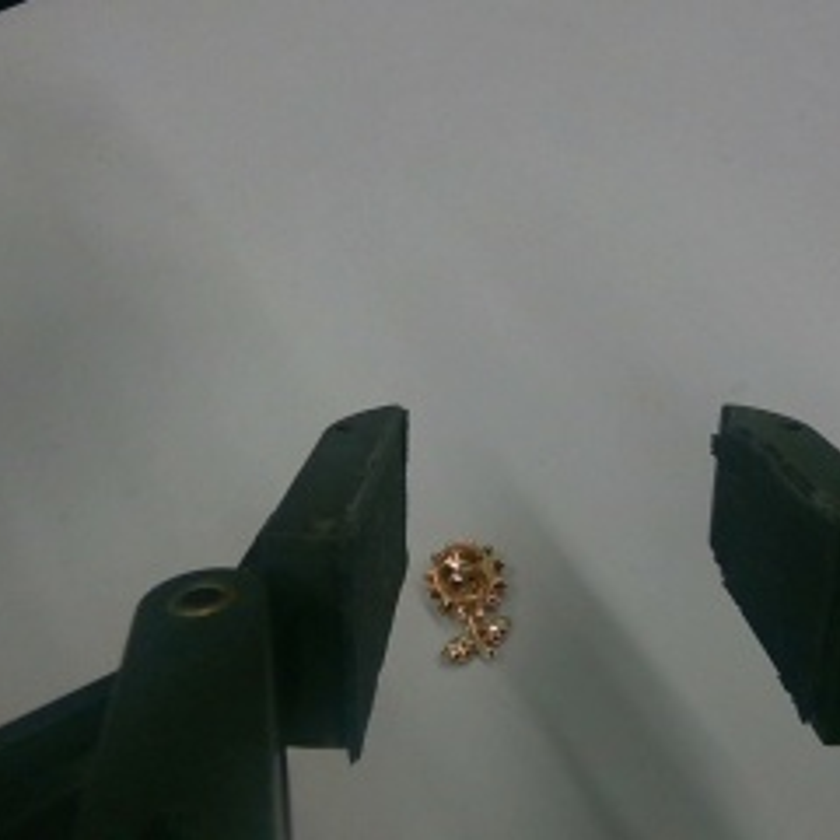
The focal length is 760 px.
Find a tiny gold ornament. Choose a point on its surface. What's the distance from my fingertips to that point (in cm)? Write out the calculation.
Where the fingertips would meet: pixel (555, 463), depth ≈ 11.2 cm
Tiny gold ornament: pixel (467, 600), depth ≈ 13.9 cm
Forward = object depth − fingertip depth = 13.9 − 11.2 = 2.7 cm
Right of the fingertips ≈ -1.4 cm
Down from the fingertips ≈ 2.7 cm
Distance = √(forward² + right² + down²) = √(2.7² + (-1.4)² + 2.7²) = 4.1 cm
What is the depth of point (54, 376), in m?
0.174
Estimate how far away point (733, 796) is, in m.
0.121
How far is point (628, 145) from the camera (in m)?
0.198
